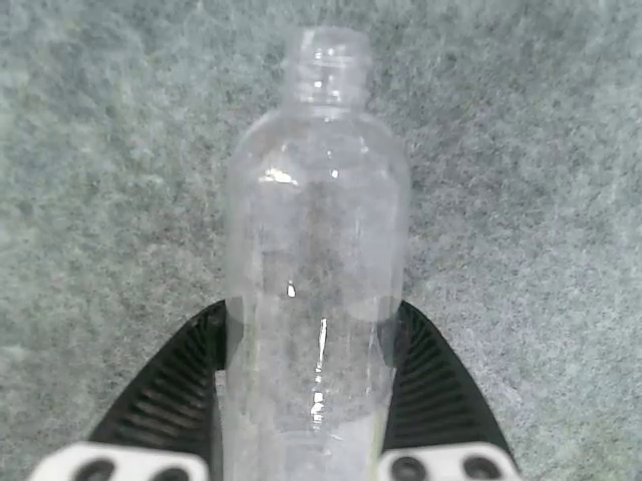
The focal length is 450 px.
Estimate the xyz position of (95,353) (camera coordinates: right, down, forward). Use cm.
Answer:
(-7.9, 3.8, 15.4)

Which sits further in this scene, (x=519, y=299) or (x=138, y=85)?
(x=519, y=299)

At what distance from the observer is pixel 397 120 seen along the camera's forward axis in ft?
0.475

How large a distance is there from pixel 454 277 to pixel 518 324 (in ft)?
0.112

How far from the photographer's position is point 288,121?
130 millimetres

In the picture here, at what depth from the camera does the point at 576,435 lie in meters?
0.193

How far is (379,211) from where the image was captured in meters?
0.140

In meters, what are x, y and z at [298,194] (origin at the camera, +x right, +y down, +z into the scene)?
(-0.009, -0.014, 0.133)

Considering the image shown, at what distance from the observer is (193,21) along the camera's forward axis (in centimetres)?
12.8

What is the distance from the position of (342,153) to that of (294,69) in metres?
0.028

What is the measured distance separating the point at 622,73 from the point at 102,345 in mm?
196

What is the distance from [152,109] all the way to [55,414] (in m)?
0.112

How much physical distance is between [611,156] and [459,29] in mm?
71

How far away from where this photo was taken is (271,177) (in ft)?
0.433

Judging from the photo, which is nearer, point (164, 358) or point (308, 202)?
point (164, 358)

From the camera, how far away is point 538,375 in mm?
183

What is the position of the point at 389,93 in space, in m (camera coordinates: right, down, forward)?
(0.019, -0.046, 0.142)

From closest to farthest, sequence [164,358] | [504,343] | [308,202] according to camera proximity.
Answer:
[164,358] < [308,202] < [504,343]

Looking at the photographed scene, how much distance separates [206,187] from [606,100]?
0.446 feet

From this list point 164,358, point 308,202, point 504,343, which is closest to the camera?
point 164,358

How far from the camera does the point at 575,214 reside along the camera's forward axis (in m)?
0.164

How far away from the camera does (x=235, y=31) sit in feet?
0.428

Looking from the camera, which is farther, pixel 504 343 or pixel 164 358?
pixel 504 343
